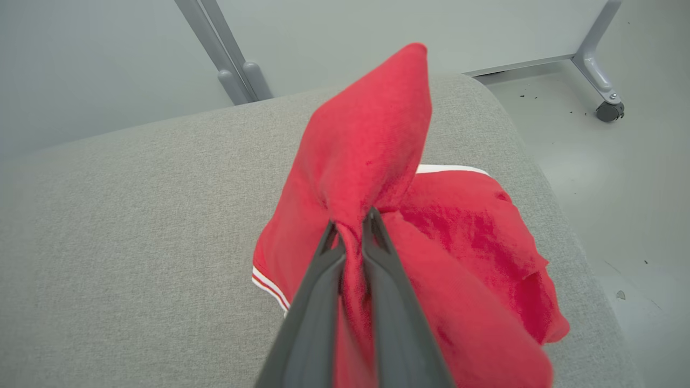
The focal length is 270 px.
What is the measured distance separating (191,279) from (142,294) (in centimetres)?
5.2

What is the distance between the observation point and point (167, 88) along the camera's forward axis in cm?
63.7

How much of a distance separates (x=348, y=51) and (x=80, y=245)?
0.61 m

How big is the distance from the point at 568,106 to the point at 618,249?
0.44 meters

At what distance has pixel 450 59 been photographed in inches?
27.29

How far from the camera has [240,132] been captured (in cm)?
34.8

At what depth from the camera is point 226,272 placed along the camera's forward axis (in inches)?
10.06

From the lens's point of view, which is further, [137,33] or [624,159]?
[624,159]

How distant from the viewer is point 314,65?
25.49 inches

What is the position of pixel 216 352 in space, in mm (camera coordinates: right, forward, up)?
(-110, 227, -137)

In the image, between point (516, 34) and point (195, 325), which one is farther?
point (516, 34)

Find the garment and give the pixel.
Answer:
(372, 161)

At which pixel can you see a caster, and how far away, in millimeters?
(608, 110), 700 millimeters

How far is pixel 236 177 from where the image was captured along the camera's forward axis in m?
0.31

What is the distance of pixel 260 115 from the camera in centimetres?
36.3

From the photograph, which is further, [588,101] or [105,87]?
[588,101]

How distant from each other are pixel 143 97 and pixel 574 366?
90.6cm

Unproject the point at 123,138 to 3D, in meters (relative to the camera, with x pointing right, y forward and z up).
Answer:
(-0.323, 0.378, 0.083)

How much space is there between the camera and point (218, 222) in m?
0.28
